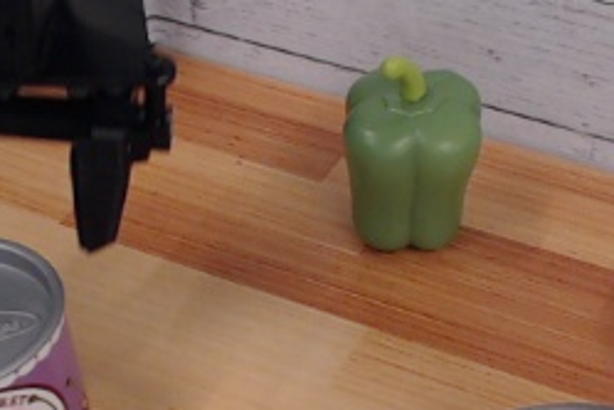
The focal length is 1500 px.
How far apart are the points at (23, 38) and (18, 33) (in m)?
0.002
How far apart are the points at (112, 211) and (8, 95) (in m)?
0.045
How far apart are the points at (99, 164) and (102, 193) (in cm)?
1.2
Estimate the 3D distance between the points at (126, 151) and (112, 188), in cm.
1.3
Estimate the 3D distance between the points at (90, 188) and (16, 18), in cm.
6.0
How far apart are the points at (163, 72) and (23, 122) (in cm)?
4.6
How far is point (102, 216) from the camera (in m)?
0.457
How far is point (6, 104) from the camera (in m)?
0.441
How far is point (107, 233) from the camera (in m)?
0.463
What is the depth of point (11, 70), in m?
0.419
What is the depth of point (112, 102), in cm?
43.6
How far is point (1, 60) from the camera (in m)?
0.416
